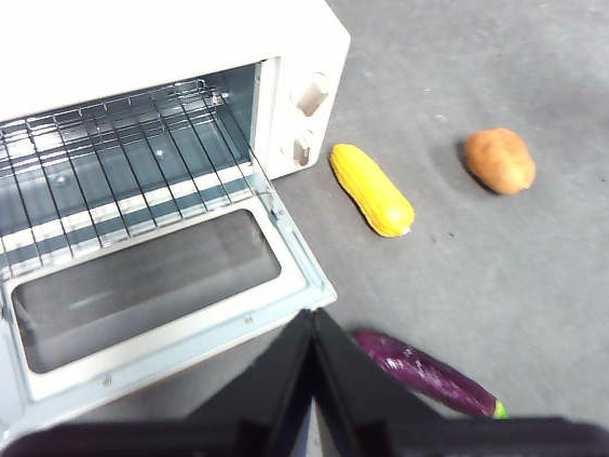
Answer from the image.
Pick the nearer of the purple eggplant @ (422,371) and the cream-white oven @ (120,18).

the cream-white oven

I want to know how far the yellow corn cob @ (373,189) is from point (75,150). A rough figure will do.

315mm

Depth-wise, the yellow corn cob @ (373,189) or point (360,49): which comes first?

the yellow corn cob @ (373,189)

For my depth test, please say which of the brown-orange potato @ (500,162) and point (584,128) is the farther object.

point (584,128)

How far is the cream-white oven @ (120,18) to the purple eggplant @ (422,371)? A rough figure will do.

382mm

